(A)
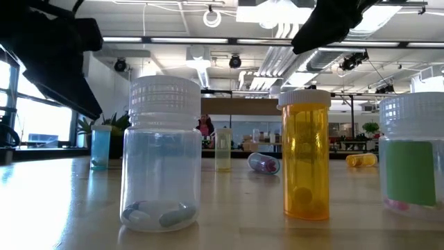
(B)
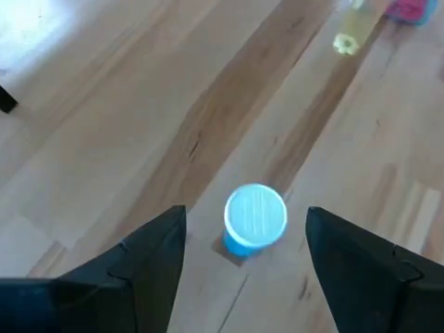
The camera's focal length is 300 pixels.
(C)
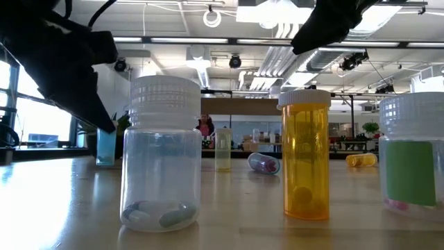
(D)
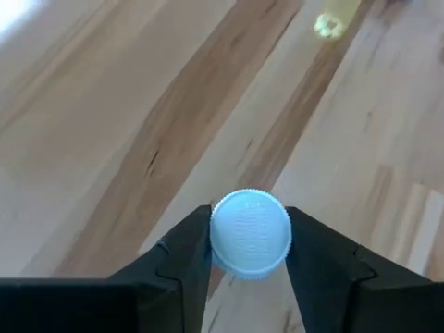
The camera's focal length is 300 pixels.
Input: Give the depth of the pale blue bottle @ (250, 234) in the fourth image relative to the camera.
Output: 3.6 inches
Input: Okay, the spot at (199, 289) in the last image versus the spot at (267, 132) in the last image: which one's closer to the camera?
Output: The spot at (199, 289) in the last image
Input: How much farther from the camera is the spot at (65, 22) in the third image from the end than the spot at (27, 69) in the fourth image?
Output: 1.9 inches
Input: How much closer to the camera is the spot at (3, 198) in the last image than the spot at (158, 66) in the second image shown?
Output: 2.6 inches
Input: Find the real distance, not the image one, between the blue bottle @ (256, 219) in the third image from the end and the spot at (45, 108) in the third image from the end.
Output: 7.2 inches
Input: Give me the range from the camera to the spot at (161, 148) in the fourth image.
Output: 7.1 inches
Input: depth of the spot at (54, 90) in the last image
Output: 7.7 inches
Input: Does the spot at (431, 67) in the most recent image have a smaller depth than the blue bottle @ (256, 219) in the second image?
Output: No
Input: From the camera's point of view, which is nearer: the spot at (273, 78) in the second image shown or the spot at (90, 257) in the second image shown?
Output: The spot at (90, 257) in the second image shown
